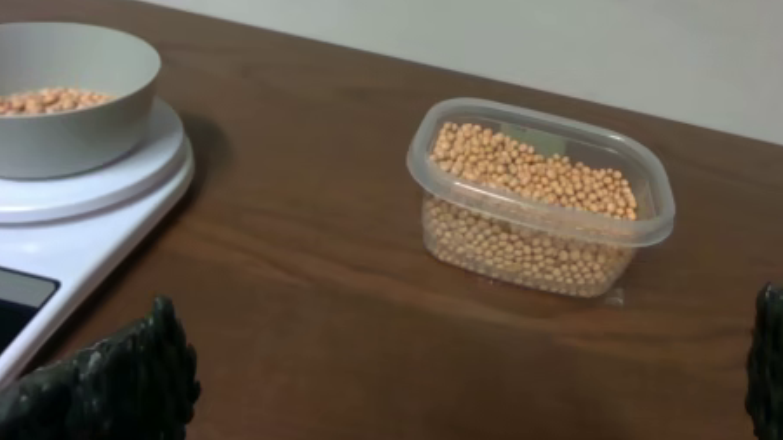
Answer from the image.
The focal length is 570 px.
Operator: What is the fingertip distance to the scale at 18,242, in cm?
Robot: Approx. 29.1 cm.
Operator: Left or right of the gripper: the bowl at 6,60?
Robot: Left.
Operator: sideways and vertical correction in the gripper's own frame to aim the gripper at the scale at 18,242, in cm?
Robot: Left: 22.3 cm / down: 8.6 cm.
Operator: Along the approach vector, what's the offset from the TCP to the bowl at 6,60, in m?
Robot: Approx. 0.258 m.
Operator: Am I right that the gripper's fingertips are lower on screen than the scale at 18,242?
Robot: Yes.
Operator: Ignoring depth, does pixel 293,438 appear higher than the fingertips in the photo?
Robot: No.
